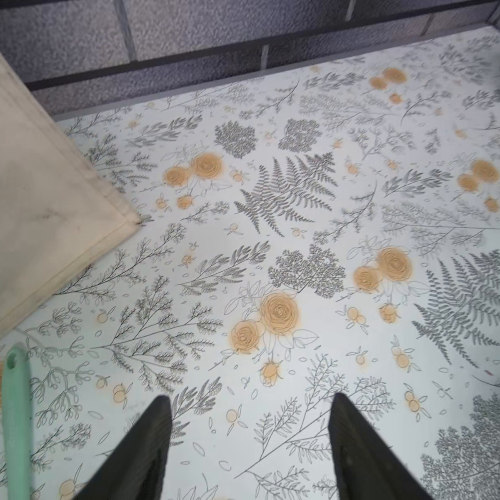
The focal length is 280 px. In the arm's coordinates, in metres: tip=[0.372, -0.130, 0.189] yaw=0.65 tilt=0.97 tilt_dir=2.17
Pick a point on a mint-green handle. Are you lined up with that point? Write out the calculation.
Mint-green handle: at (18, 426)
Going straight down, the gripper lands at: (232, 409)
Gap right in the image ≈ -0.174 m
Gap up in the image ≈ -0.009 m
Image right, in the arm's axes = (cos(yaw), sin(yaw)) = (cos(0.65), sin(0.65)) = (0.796, 0.605)
Image up, in the arm's axes = (-sin(yaw), cos(yaw)) = (-0.605, 0.796)
Move = gap right · image right + gap up · image up = -0.174 · (0.796, 0.605) + (-0.009) · (-0.605, 0.796) = (-0.133, -0.112) m
Goal = tip + move = (0.372, -0.130) + (-0.133, -0.112) = (0.239, -0.242) m
Length of the move = √((-0.133)² + (-0.112)²) = 0.174 m
Lined up (within 0.02 m)? 0.174 ≥ 0.02, so no
